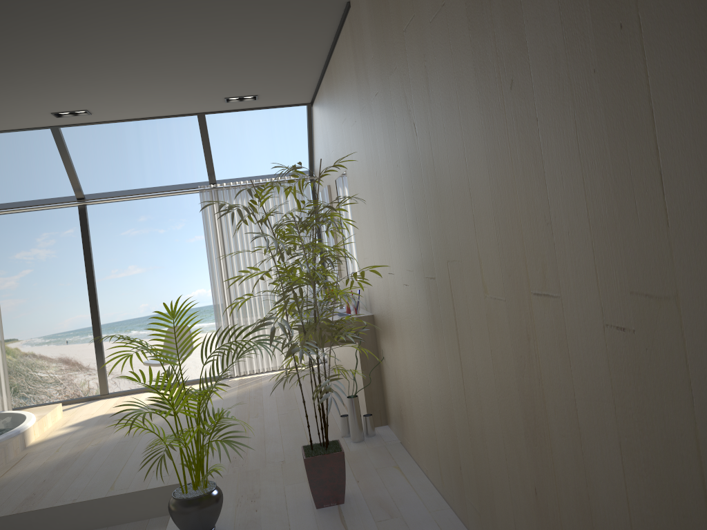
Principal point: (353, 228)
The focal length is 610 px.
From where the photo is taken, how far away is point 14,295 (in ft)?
48.7

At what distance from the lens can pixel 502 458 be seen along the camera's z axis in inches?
83.7

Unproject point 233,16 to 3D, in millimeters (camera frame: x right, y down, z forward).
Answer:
(-734, -1294, 3726)

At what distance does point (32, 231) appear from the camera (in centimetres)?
1518

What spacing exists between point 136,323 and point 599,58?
1636 cm

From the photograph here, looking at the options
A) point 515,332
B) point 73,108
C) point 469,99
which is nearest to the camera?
point 515,332

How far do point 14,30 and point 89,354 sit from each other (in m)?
13.7

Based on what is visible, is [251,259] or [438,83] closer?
[438,83]

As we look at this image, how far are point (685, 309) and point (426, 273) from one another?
1706mm

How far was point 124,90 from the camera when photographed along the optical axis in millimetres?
4972

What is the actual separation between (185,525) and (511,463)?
1.64 metres

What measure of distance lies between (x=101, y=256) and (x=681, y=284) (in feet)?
54.0

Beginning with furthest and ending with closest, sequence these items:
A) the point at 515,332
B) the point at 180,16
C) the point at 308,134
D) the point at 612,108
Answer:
1. the point at 308,134
2. the point at 180,16
3. the point at 515,332
4. the point at 612,108

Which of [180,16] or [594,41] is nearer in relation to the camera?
[594,41]

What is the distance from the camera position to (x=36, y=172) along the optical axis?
15364 millimetres

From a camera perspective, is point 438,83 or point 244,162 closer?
point 438,83

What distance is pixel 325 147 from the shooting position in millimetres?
5633

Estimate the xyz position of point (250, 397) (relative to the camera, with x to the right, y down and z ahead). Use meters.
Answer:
(-0.95, 1.55, 5.60)

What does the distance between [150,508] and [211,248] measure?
3267mm

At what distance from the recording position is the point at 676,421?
3.87 feet

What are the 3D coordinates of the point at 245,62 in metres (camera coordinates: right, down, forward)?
(-0.82, -1.26, 4.65)

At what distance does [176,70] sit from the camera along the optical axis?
4633 mm

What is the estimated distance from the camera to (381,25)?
3.05m
